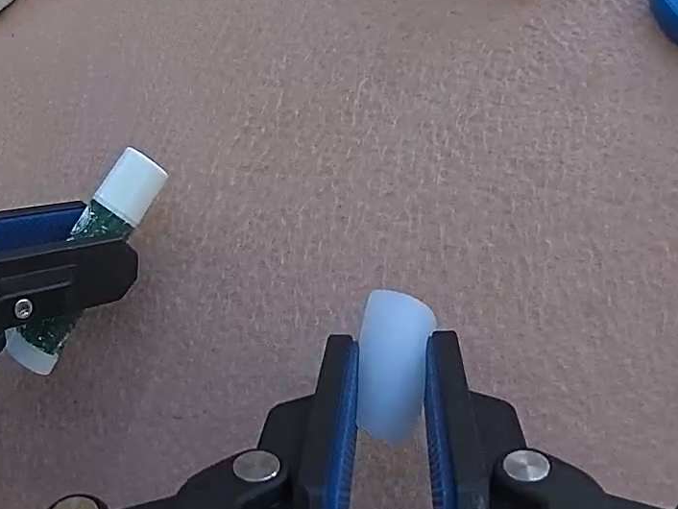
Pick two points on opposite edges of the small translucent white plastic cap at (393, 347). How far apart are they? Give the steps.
Actual size: about 3.1 cm
Edges: (379, 438), (402, 293)
Size in pixels = sqrt((402 - 379)^2 + (438 - 293)^2) = 147 px
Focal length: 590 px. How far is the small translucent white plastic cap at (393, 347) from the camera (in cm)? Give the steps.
Distance from the camera = focal length * actual size / size in pixels = 590 * 3.1 / 147 = 12.4 cm
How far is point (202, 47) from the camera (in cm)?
20.1
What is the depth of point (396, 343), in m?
0.12
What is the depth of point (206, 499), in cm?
6.8
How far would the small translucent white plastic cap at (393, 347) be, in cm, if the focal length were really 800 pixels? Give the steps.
Distance from the camera = focal length * actual size / size in pixels = 800 * 3.1 / 147 = 16.9 cm
